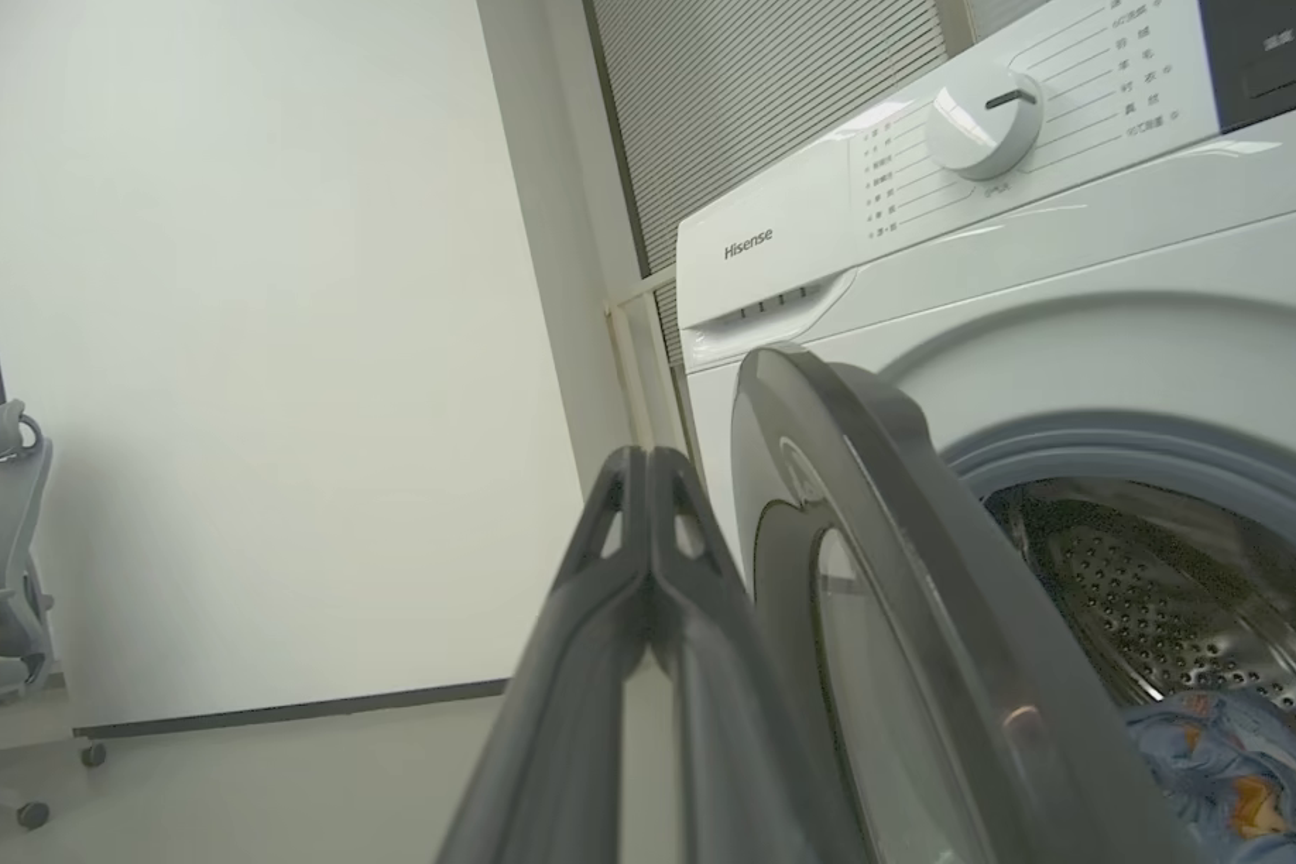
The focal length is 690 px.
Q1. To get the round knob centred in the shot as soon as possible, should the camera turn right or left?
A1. right

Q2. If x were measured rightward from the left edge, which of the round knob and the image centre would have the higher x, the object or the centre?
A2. the object

